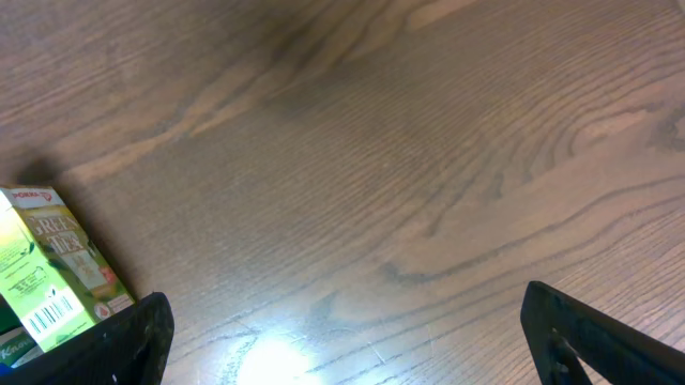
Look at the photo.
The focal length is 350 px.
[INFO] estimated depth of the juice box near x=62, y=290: 23.5 cm.
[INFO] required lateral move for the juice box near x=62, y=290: Left.
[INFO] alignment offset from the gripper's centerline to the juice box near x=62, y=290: Left 19.0 cm, then down 8.9 cm.
